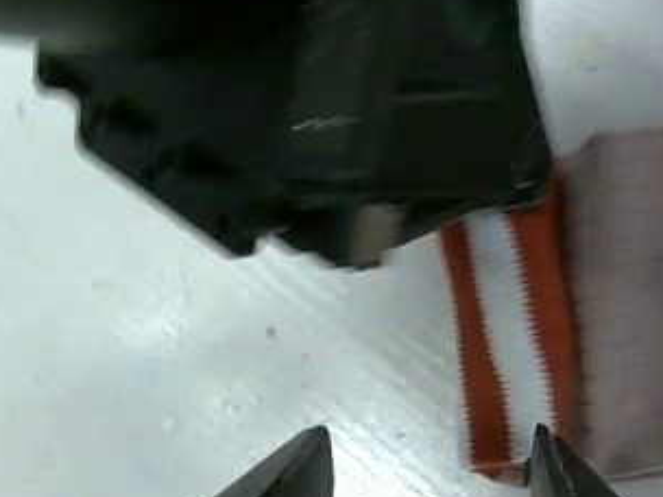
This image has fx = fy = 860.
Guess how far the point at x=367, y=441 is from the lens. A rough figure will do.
21 centimetres, roughly.

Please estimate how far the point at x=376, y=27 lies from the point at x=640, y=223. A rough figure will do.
Straight line: 12 centimetres.

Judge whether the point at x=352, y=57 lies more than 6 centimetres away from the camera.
yep

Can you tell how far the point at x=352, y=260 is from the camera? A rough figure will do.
Approximately 11 centimetres.

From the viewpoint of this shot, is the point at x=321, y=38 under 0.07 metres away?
nope

